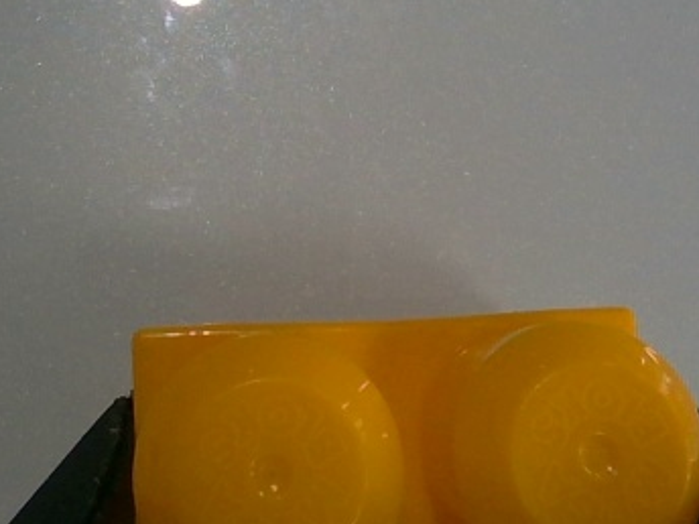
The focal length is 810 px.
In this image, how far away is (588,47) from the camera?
0.527 feet

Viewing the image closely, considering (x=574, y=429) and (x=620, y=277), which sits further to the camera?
(x=620, y=277)

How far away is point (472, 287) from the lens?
0.149 meters

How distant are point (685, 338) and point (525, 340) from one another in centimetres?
7.9

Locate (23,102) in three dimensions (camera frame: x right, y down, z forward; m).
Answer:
(-0.061, -0.030, 0.145)

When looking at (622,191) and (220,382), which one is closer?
(220,382)

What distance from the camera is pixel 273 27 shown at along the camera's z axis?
0.154 m

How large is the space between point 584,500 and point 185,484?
0.038m

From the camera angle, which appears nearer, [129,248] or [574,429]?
[574,429]

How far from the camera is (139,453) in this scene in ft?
0.266

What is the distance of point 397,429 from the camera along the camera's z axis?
0.294 feet

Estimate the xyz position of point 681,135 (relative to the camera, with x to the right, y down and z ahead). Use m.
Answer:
(0.064, -0.025, 0.160)

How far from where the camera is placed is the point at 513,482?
3.17 inches

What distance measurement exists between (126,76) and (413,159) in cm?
5.6

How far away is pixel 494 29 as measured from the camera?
0.159 meters

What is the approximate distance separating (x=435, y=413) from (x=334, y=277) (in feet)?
0.196

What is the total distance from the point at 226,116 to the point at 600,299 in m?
0.076

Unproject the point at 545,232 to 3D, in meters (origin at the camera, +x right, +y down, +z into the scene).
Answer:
(0.036, -0.006, 0.153)

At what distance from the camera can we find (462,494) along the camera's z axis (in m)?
0.084

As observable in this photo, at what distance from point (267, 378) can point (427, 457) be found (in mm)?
21

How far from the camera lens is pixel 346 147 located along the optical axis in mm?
151
